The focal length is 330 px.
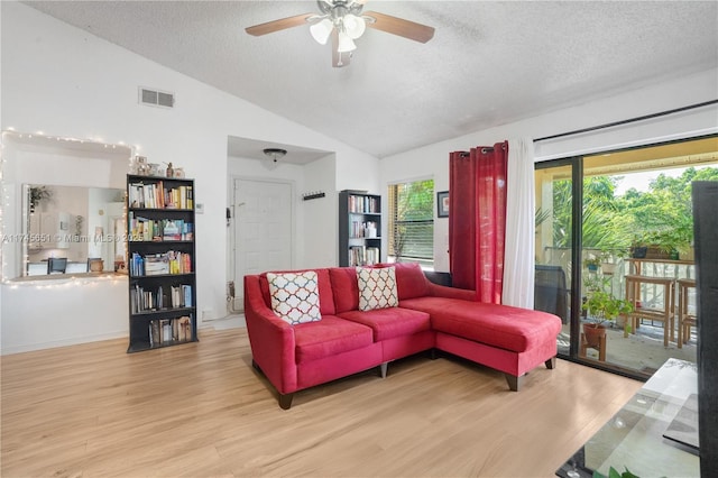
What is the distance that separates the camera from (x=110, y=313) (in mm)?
3650

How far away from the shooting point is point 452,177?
13.2ft

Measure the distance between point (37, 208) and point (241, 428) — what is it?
3.20 m

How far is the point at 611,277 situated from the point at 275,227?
447 centimetres

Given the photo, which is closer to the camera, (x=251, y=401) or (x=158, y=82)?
(x=251, y=401)

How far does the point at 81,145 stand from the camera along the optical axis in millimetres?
3486

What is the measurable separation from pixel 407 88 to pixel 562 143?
62.3 inches

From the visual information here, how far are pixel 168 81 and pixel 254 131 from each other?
1.04 m

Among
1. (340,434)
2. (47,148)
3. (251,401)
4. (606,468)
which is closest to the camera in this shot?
(606,468)

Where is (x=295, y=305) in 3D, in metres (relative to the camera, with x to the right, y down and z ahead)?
(-0.52, 0.55, 2.74)

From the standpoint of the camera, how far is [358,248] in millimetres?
4934

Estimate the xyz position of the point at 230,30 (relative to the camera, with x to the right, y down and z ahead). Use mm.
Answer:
(-1155, -1871, 3008)

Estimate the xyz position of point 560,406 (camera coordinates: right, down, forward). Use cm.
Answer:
(138, 115, 230)

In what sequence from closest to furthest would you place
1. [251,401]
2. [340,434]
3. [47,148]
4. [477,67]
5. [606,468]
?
[606,468]
[340,434]
[251,401]
[477,67]
[47,148]

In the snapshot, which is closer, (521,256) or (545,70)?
(545,70)

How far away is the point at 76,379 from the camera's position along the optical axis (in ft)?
8.80

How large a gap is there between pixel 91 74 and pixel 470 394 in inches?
185

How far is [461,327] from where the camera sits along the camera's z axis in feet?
9.19

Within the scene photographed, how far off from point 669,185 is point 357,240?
3.47 m

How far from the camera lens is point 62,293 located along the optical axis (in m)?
3.44

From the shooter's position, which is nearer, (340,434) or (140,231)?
(340,434)

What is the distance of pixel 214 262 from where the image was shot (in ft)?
13.5

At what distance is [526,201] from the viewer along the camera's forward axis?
10.8ft
